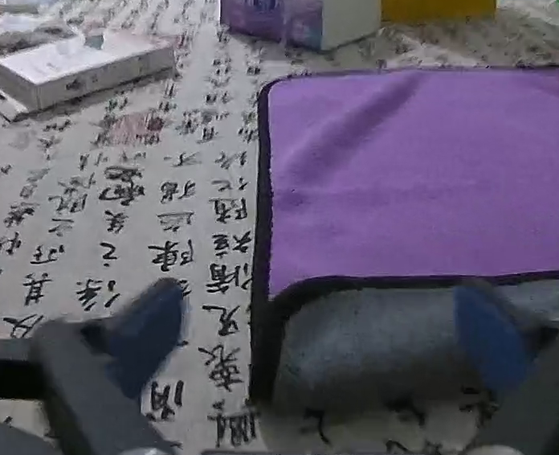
The distance from the camera to the surface at (358, 252) comes out to 10.5 in.
The camera sees the surface at (26, 123) at a depth of 15.7 in.
The estimated distance from the surface at (479, 22) to the surface at (49, 260) is 20.9 in.
Between the surface at (479, 22) and the surface at (283, 378), the one that comes first in depth is the surface at (283, 378).
The surface at (132, 170) is at a depth of 13.4 in.
In this photo, of the surface at (49, 260) and the surface at (108, 120), the more distant one is the surface at (108, 120).
